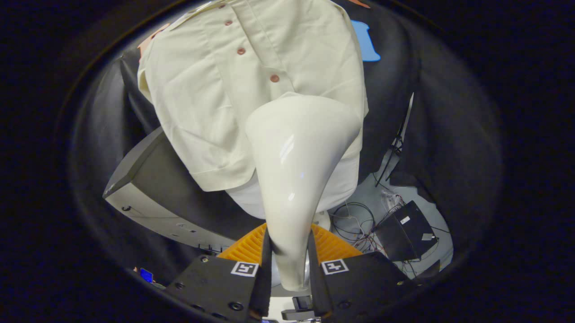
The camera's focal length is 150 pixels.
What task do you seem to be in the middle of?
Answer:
Handling a smooth, flared white object near a garment
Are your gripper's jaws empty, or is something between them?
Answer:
Something is between them
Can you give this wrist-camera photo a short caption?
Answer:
Gripper holding a glossy white object by a cream shirt
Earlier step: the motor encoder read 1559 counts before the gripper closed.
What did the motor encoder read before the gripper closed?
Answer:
1559 counts
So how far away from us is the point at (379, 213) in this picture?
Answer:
89.4 centimetres.
